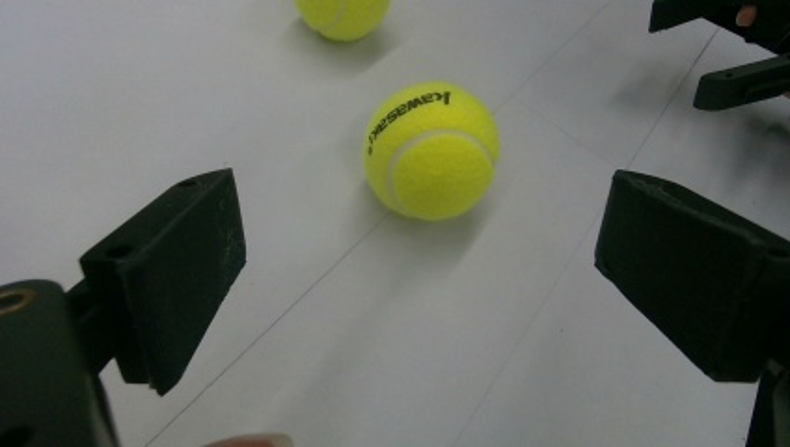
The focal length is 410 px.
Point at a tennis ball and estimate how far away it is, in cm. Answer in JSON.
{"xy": [431, 144], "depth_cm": 17.2}
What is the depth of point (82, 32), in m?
0.248
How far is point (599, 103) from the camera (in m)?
0.300
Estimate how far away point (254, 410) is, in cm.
16.2
